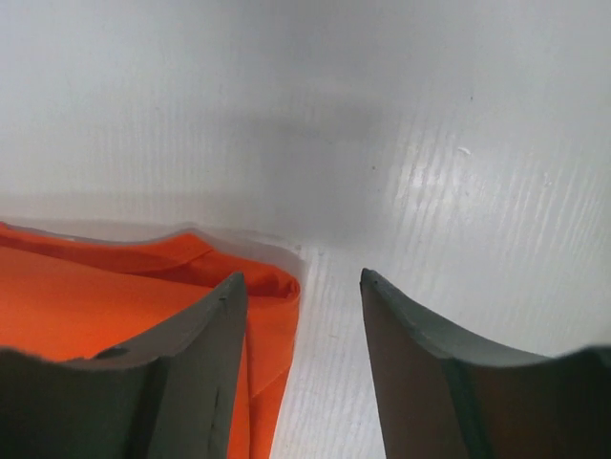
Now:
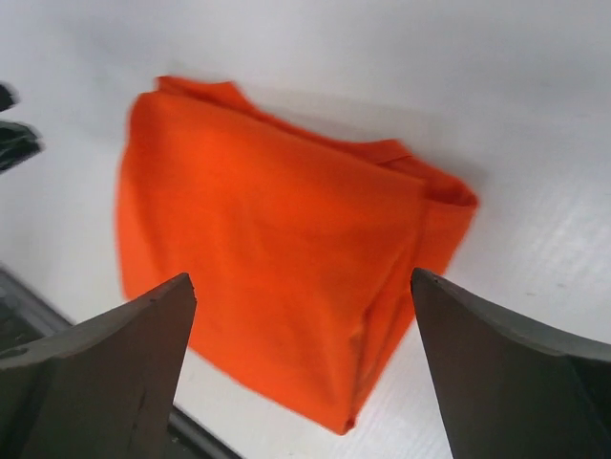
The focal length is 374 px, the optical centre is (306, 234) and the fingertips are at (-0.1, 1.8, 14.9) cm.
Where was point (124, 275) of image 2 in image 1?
out of view
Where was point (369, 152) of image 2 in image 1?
[163, 256]
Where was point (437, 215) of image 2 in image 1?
[259, 311]
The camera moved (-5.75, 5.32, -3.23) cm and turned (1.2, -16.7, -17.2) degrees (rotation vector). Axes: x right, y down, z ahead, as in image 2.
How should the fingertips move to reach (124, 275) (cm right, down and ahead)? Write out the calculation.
Same point in image 1: out of view, so can't triangulate
Depth by eye ≈ 30.9 cm
Right of the camera ≈ -15.2 cm
Down from the camera ≈ 3.4 cm
Offset = (right, down, depth) − fingertips = (-15.2, 3.4, 30.9) − (-0.1, 1.8, 14.9) = (-15.1, 1.6, 16.0) cm
Between the fingers? no
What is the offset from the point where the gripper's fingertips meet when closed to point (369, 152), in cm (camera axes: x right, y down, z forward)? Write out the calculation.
Same point in image 1: (163, 256)
Lens distortion: small
Corrected for the turn = (163, 256) rotated by (-1.2, 16.7, 17.2) degrees = (276, 237)
Parallax in x = 276 − 369 = -93 px
Pixels from centre = 276 − 306 = -30 px
Depth = (focal length × move right − pixels from centre × move ahead) ÷ parallax = (374 × (-5.75) − (-30) × (-3.23)) ÷ (-93) = (-2150.5 − 96.9) ÷ (-93) = -2247.4 ÷ (-93) = 24.2 cm
Right of the camera = (x − centre x) × depth ÷ focal length = (369 − 306) × 24.2 ÷ 374 = 4.1 cm
Down from the camera = (y − centre y) × depth ÷ focal length = (152 − 234) × 24.2 ÷ 374 = -5.3 cm
Offset = (right, down, depth) − fingertips = (4.1, -5.3, 24.2) − (-0.1, 1.8, 14.9) = (4.2, -7.1, 9.3) cm
Between the fingers? no
